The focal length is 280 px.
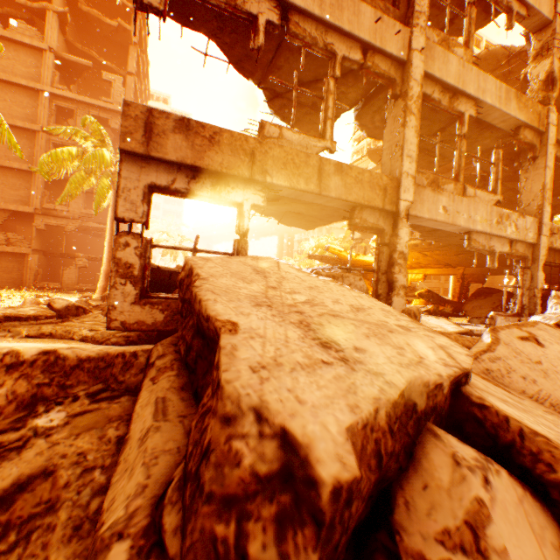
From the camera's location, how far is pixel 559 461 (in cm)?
157

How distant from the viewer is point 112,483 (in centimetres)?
163

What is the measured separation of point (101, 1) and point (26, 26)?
9.57 m

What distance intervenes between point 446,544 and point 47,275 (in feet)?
103

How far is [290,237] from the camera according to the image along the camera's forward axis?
69.4 m

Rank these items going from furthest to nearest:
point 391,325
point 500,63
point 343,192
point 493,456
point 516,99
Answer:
1. point 500,63
2. point 516,99
3. point 343,192
4. point 391,325
5. point 493,456

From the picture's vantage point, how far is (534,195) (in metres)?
7.64

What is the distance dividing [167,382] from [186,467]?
1.07 meters

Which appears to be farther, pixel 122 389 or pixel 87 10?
pixel 87 10

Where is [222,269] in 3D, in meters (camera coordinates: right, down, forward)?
(-0.60, -0.11, 2.95)

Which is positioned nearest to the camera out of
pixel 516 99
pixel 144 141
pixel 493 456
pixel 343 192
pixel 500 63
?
pixel 493 456

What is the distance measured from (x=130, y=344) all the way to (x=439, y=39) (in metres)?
9.59

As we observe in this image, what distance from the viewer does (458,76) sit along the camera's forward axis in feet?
20.3

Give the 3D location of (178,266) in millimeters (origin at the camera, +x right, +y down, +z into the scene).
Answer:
(-4230, -568, 11719)

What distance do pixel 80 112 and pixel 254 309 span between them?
29.1 m

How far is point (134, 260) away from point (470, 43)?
28.5ft

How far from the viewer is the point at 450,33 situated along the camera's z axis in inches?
328

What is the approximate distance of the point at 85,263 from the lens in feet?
74.5

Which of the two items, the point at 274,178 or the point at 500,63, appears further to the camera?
the point at 500,63

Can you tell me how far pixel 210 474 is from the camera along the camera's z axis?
1.05m

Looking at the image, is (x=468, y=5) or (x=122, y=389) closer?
(x=122, y=389)

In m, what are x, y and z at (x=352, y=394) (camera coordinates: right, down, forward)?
(0.36, 0.56, 1.38)

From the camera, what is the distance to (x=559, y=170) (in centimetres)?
1006
